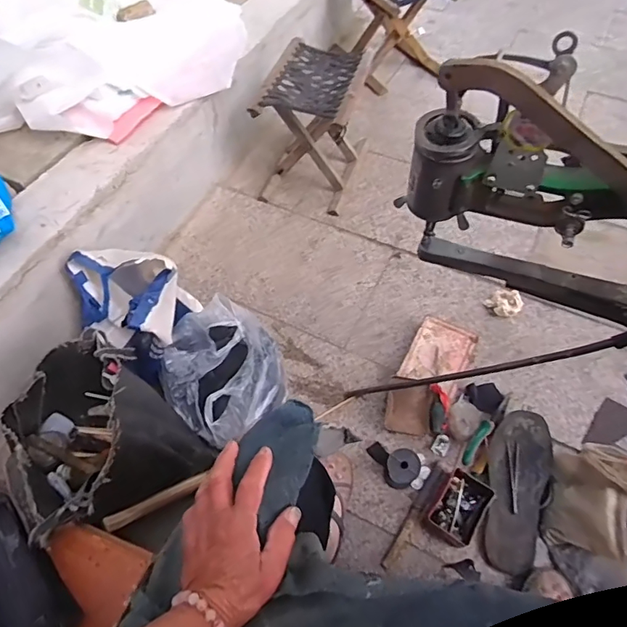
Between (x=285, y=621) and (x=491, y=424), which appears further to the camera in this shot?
(x=491, y=424)

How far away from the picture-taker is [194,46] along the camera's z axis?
1.060 metres

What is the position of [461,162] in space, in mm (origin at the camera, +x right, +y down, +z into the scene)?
(137, -140, 430)

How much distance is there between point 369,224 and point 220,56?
52.7cm

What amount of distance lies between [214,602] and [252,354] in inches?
21.48

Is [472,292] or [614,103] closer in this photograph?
[472,292]

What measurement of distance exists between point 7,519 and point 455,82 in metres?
0.741

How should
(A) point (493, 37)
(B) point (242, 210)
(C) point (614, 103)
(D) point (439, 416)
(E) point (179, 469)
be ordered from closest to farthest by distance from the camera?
1. (E) point (179, 469)
2. (D) point (439, 416)
3. (B) point (242, 210)
4. (C) point (614, 103)
5. (A) point (493, 37)

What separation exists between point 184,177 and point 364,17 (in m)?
1.115

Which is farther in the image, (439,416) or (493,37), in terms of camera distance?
(493,37)

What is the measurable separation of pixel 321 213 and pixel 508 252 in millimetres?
472

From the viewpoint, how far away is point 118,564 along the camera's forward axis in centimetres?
66.5

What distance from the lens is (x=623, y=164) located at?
369 millimetres

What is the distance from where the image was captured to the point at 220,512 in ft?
1.377

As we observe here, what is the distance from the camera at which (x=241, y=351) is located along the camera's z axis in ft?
2.954

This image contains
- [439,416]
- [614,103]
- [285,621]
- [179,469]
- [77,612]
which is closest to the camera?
[285,621]

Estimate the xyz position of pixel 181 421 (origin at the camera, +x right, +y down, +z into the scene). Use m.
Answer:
(-0.255, 0.209, 0.892)

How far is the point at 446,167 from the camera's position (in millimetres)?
439

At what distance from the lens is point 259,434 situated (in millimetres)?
479

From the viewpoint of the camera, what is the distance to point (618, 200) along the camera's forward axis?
39.3 centimetres

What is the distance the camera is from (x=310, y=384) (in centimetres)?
99.9

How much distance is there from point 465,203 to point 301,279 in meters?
0.690

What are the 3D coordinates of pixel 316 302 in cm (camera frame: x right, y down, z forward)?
(0.6, -2.5, 109.8)
